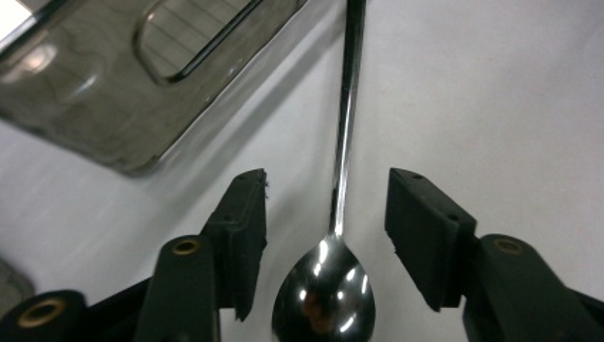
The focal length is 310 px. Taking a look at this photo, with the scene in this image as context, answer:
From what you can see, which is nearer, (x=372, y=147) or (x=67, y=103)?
(x=67, y=103)

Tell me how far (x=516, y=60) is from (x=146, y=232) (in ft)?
0.623

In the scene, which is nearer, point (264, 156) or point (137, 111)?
point (137, 111)

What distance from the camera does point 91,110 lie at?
82 millimetres

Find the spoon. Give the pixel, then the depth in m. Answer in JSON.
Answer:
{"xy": [335, 214], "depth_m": 0.129}

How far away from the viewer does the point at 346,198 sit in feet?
0.430

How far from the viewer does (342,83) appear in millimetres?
144

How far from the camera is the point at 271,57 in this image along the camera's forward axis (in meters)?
0.145

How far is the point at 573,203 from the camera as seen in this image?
0.446ft

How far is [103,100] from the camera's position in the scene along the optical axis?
8.3 centimetres

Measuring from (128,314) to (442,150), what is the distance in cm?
13.1

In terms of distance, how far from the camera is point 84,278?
118mm

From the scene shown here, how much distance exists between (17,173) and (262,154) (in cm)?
10.1

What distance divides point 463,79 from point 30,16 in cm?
15.9

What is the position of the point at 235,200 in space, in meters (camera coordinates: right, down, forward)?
(-0.017, 0.008, 0.081)

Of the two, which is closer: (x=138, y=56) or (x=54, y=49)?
(x=54, y=49)

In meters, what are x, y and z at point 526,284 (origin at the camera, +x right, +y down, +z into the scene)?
(0.040, 0.020, 0.054)

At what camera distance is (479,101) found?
146 millimetres
